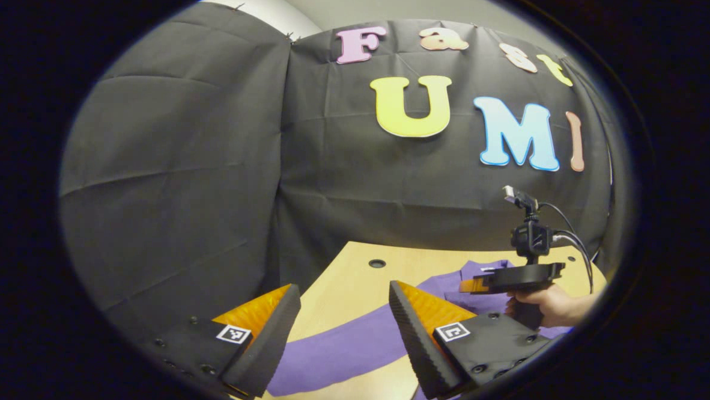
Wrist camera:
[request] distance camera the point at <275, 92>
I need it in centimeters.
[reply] 93.1cm
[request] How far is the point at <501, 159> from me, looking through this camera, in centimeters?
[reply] 59.2cm
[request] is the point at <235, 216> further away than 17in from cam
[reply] Yes
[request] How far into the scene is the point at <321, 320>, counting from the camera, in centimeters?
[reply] 37.2cm
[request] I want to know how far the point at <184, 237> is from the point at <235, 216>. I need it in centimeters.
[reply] 29.2cm
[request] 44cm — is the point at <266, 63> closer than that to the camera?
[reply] No
